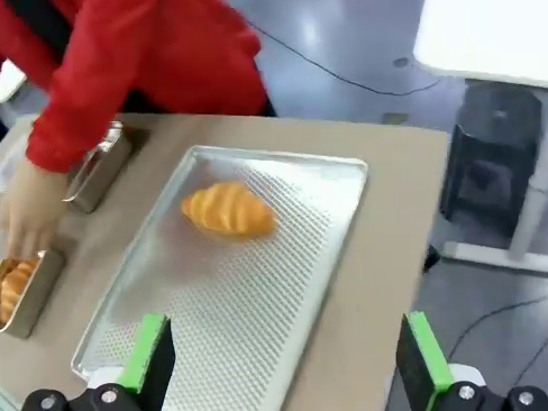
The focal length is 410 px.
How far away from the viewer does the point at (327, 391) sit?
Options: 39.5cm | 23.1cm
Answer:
39.5cm
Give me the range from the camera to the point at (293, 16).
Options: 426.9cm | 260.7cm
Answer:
260.7cm
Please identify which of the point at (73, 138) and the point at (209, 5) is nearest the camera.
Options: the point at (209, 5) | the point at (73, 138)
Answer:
the point at (73, 138)
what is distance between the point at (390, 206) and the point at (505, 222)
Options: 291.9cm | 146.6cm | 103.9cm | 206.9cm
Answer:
103.9cm
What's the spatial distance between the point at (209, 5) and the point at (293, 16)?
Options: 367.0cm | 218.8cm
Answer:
218.8cm
